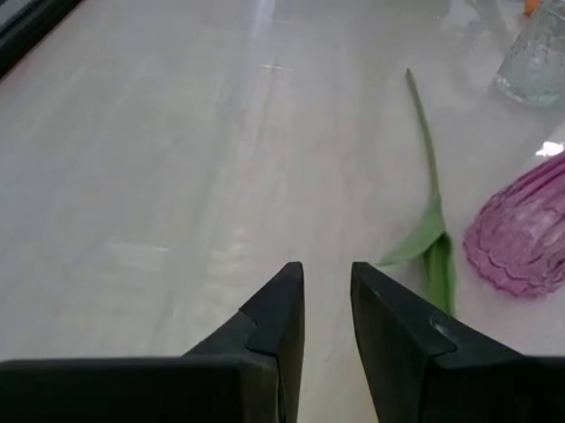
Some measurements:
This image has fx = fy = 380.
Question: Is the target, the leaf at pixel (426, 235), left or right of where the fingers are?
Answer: right

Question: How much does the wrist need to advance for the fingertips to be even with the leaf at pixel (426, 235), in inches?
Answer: 5 inches

